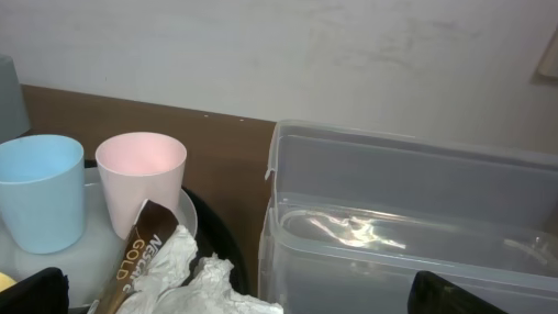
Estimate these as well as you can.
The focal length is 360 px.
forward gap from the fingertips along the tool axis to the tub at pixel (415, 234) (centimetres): 24.7
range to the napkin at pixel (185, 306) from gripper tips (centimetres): 14.7
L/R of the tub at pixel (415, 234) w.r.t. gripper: right
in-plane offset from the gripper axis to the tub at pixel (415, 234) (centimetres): right 19.4, down 16.7
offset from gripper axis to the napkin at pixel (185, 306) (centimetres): left 3.3, down 10.9
